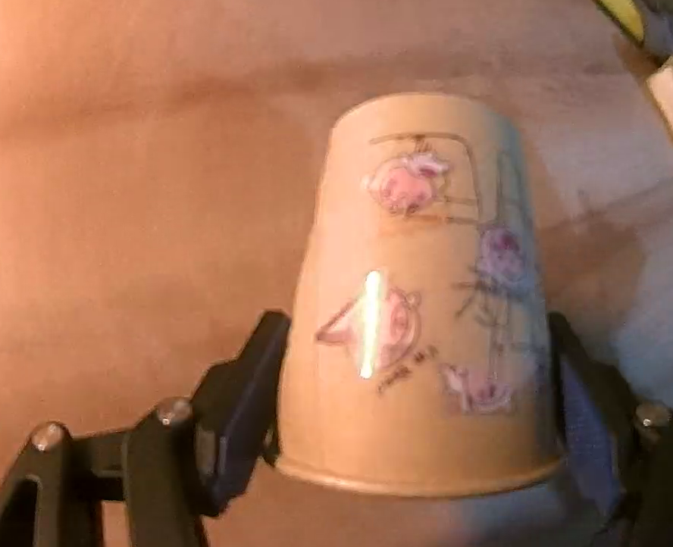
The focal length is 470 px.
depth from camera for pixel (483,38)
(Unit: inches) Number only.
10.0

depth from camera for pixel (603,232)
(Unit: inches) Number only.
9.6

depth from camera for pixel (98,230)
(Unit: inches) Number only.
6.3

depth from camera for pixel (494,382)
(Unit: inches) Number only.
3.3

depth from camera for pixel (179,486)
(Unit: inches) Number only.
2.6

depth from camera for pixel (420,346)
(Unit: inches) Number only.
3.3

